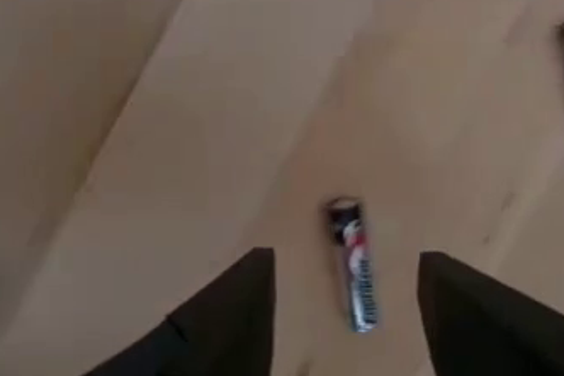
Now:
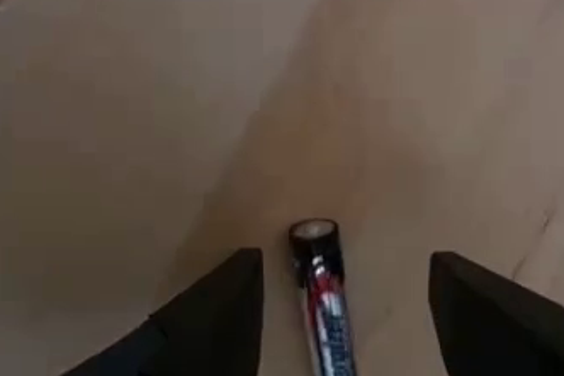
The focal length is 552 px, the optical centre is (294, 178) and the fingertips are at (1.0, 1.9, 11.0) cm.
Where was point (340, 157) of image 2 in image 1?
[359, 155]
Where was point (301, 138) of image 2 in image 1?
[332, 143]
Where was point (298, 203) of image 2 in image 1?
[330, 186]
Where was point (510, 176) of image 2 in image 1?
[479, 168]
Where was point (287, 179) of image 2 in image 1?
[324, 171]
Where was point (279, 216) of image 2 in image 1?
[318, 195]
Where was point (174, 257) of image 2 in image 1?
[249, 223]
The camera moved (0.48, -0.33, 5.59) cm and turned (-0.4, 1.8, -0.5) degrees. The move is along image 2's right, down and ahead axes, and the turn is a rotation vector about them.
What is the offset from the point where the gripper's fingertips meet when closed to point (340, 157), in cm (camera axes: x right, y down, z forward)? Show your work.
Match in image 1: (359, 155)
Lens distortion: small
With the camera's turn undone = (359, 155) rotated by (0.4, -1.8, 0.5) degrees = (342, 152)
Disparity in y = 152 - 157 = -5 px, too small to triangulate
Depth ≈ 11.4 cm
Right of the camera = (x - centre x) * depth / focal length = (340 - 294) * 11.4 / 552 = 0.9 cm
Down from the camera = (y - centre y) * depth / focal length = (157 - 178) * 11.4 / 552 = -0.4 cm
From the fingertips = (right, down, depth) - fingertips = (0.9, -0.4, 11.4) - (1.0, 1.9, 11.0) = (-0.1, -2.3, 0.4) cm
Between the fingers? no
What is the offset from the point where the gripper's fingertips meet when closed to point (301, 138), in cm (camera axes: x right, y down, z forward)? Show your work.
Match in image 1: (332, 143)
Lens distortion: small
With the camera's turn undone = (332, 143) rotated by (0.4, -1.8, 0.5) degrees = (315, 139)
Disparity in x = 315 - 301 = 14 px
Pixels from centre = 315 - 294 = 21 px
Depth = (focal length * move right - pixels from centre * move ahead) / disparity = (552 * 0.48 - 21 * 5.59) / 14 = (264.96 - 117.39) / 14 = 147.57 / 14 = 10.5 cm
Right of the camera = (x - centre x) * depth / focal length = (301 - 294) * 10.5 / 552 = 0.1 cm
Down from the camera = (y - centre y) * depth / focal length = (138 - 178) * 10.5 / 552 = -0.8 cm
From the fingertips = (right, down, depth) - fingertips = (0.1, -0.8, 10.5) - (1.0, 1.9, 11.0) = (-0.9, -2.7, -0.5) cm
Between the fingers? no
